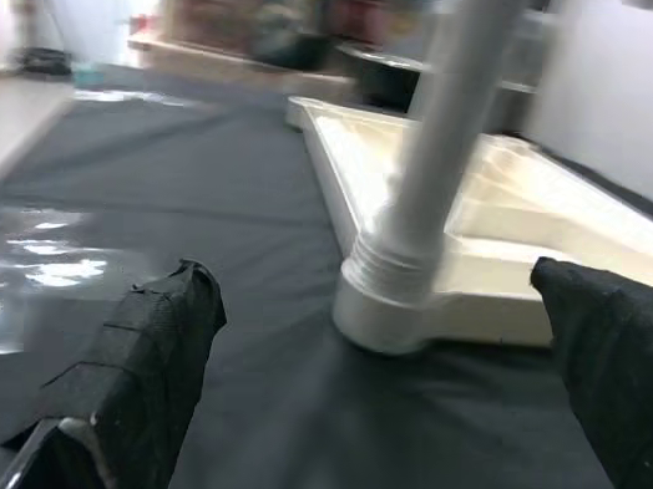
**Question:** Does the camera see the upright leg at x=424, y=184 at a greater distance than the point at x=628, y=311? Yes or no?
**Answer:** Yes

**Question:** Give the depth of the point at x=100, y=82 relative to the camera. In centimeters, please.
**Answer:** 75.4 cm

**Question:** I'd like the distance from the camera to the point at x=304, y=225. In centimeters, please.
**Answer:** 44.9 cm

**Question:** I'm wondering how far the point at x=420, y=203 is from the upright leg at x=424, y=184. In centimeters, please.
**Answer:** 1.2 cm

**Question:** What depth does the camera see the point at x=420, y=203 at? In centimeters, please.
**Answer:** 26.8 cm

